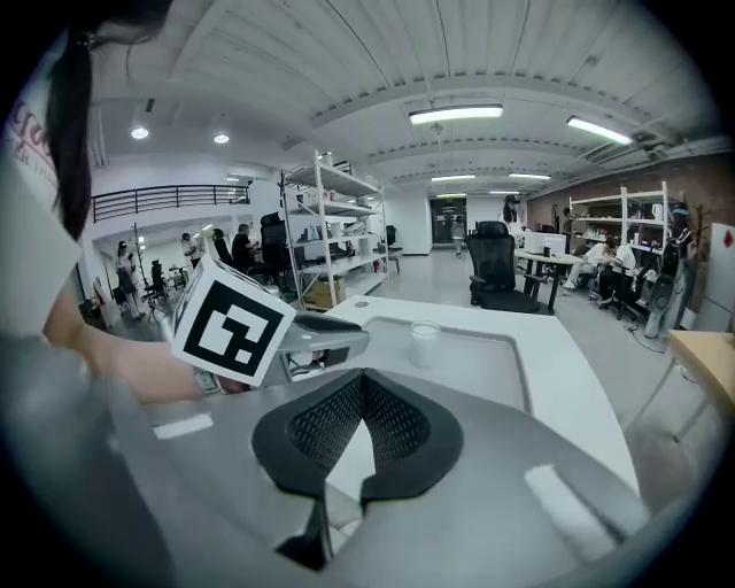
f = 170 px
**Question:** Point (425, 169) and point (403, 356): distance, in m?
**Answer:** The actual distance between point (425, 169) and point (403, 356) is close to 5.298 m.

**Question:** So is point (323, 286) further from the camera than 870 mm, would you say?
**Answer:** yes

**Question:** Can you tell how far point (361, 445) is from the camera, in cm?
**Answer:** The distance from the camera to point (361, 445) is 17.8 cm.

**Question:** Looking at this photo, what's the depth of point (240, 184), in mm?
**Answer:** From where the picture was taken, point (240, 184) is about 5393 mm away.

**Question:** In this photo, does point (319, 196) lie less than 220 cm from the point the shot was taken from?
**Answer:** yes

